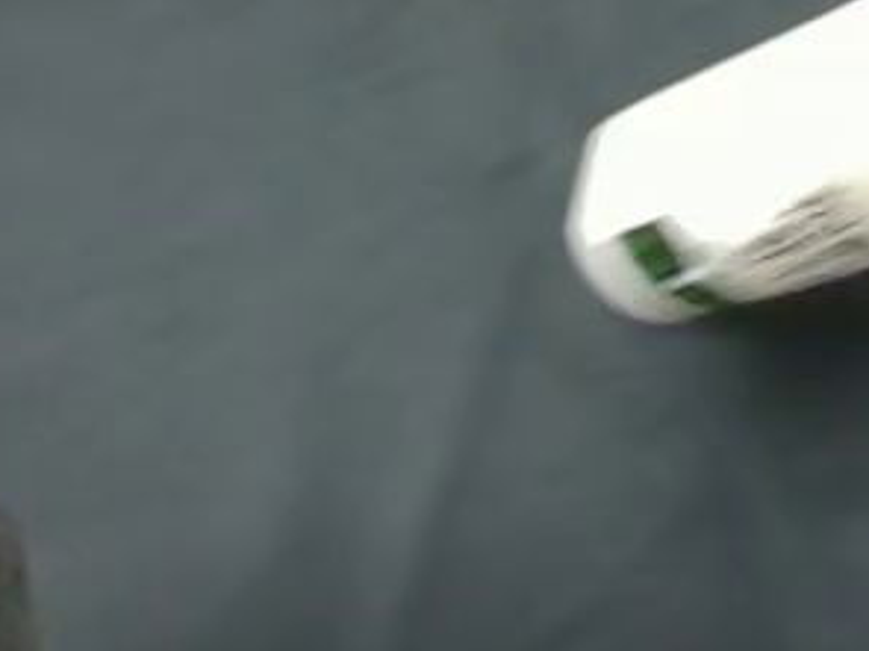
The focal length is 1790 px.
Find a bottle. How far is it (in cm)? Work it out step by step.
Location: (799, 166)
Opposite edges: (743, 54), (832, 282)
Apparent span = sqrt((832 - 743)^2 + (282 - 54)^2) = 245 px
True span: about 5.0 cm
Depth = focal length * true span / apparent span = 1790 * 5.0 / 245 = 36.5 cm
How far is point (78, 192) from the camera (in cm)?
37.8
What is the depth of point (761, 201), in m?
0.352
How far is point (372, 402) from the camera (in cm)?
40.7
